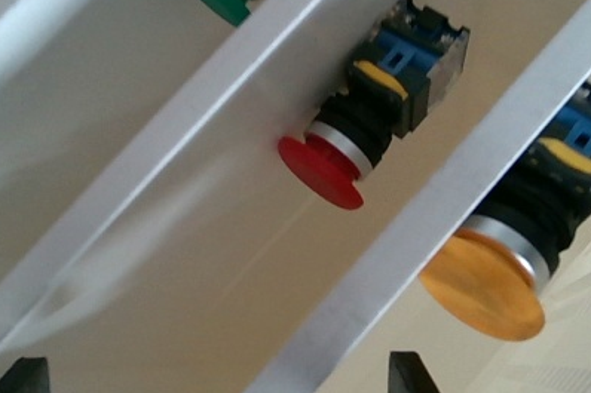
[request] how far to strafe and how far to raise or lower to aim at the red button
Answer in m. A rough figure will do. Answer in JSON. Use signs: + is left and down.
[reply] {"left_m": -0.03, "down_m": -0.05}
[request] Give the along-axis distance from the fingertip plane to the red button. Answer in m. A rough figure will do. Answer in JSON.
[reply] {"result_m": 0.04}
